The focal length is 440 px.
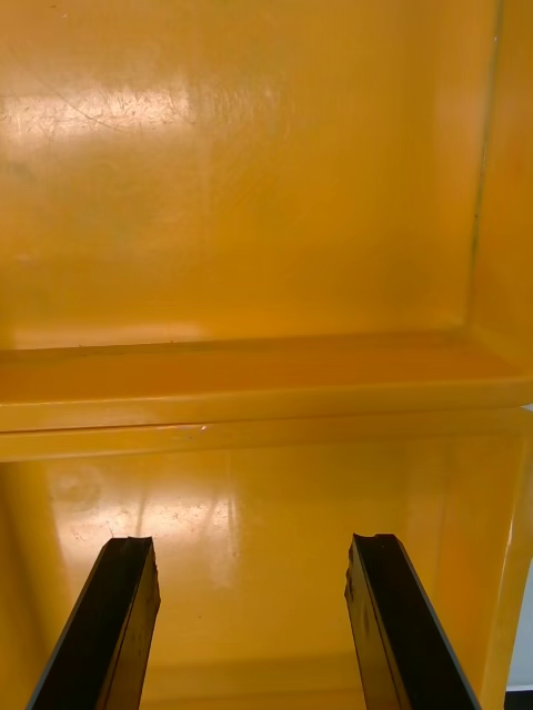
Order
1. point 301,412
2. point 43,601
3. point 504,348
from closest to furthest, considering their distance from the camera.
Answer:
point 301,412 < point 504,348 < point 43,601

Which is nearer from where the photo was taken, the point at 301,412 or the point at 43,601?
the point at 301,412

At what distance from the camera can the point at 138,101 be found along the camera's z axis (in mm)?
220

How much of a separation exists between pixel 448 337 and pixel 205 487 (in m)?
0.179

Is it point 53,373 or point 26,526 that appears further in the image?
point 26,526

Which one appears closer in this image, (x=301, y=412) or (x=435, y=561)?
(x=301, y=412)

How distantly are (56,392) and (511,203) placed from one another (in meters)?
0.244

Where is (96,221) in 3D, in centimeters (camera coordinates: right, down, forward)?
(-8.7, -6.7, 23.7)

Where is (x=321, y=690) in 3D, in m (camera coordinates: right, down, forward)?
(0.053, 0.281, 0.350)

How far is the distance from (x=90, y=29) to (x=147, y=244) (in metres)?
0.105

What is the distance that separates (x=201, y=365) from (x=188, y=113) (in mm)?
130

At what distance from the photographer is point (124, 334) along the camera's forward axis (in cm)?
25.7

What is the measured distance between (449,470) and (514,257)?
149mm

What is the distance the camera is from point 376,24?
0.214 meters

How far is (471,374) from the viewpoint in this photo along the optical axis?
0.688 feet

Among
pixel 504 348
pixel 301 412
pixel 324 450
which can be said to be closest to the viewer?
pixel 301 412

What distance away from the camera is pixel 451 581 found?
0.300 meters

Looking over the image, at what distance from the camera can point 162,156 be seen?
22.9cm

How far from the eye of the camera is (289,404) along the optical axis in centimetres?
20.3

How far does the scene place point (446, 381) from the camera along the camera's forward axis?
8.04 inches

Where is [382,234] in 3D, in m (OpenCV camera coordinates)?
(0.071, -0.062, 0.245)

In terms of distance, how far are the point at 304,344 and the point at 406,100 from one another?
0.459ft

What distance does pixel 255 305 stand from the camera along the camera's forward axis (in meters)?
0.254
